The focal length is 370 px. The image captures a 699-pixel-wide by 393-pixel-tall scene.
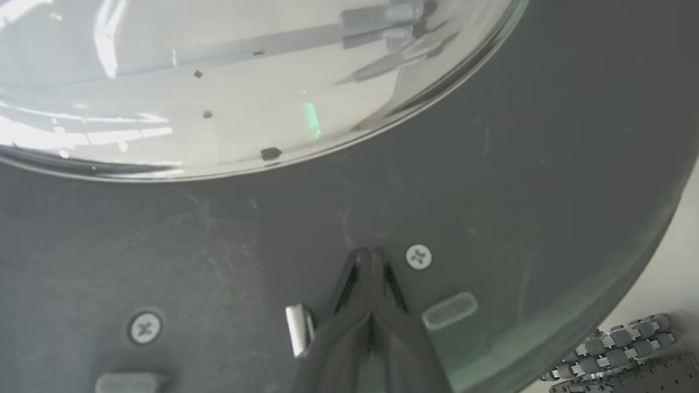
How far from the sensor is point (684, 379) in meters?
0.401

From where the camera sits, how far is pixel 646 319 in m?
0.492

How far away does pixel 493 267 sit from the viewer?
12.4 cm

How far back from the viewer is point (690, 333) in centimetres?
44.4

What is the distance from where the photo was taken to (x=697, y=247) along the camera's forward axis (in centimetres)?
43.6

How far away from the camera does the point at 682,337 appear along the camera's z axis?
0.454 m

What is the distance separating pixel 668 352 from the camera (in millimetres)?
470
